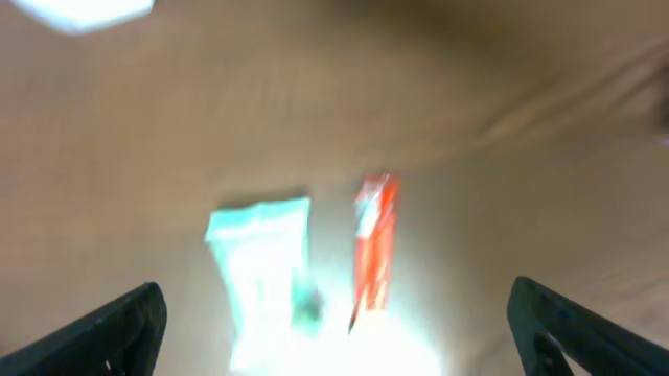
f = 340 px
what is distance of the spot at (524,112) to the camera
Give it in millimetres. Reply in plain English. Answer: Along the camera's viewing axis, the spot at (524,112) is 299 mm out.
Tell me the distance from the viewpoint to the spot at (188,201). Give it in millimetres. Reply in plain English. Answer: From the viewpoint of this photo, the spot at (188,201) is 311 mm away.
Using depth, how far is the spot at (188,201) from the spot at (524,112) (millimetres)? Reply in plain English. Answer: Going straight from the spot at (188,201) to the spot at (524,112) covers 313 mm.
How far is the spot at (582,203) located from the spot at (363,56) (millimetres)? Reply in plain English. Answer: The distance separating the spot at (582,203) and the spot at (363,56) is roughly 239 mm.
